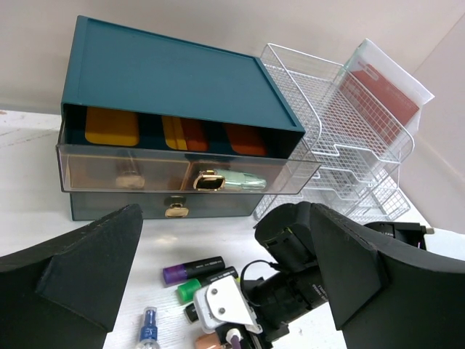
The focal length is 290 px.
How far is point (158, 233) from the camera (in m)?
0.494
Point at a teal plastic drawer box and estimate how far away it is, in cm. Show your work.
Pixel: (138, 83)
Edges: (62, 103), (303, 129)
Size in pixels = sqrt((303 - 62)^2 + (129 - 103)^2) = 242 px
Real size ≈ 31.9 cm
Distance from the camera = focal length * real size / size in pixels = 290 * 31.9 / 242 = 38.2 cm
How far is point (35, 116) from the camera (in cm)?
57.6
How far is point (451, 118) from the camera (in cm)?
76.2
